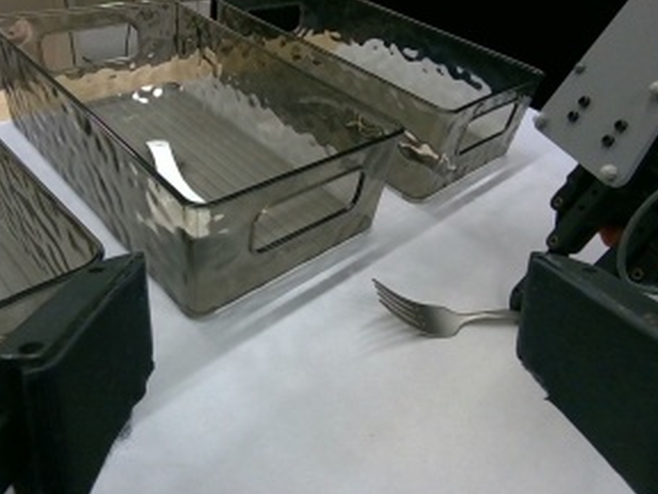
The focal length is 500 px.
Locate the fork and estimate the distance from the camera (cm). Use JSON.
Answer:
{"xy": [435, 314], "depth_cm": 28.7}

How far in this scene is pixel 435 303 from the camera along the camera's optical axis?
11.94 inches

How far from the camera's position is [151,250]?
10.19 inches

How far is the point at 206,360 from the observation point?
0.795 feet

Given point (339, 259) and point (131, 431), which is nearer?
point (131, 431)

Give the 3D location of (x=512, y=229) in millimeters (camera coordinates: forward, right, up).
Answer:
(377, 136, 13)

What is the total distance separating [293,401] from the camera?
235mm

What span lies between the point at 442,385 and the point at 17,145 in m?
0.334

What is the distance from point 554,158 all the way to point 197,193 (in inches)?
13.19

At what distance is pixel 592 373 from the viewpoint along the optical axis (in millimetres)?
79

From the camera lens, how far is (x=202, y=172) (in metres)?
0.359

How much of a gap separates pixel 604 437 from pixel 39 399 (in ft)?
0.266

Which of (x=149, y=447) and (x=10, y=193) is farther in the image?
(x=10, y=193)

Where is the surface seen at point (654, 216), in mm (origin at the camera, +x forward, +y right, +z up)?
(238, 150, 14)

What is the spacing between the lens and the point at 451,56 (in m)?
0.474

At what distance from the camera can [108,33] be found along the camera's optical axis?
39.3 centimetres

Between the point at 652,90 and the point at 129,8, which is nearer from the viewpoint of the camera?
the point at 652,90

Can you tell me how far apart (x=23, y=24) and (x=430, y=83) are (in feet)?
1.169
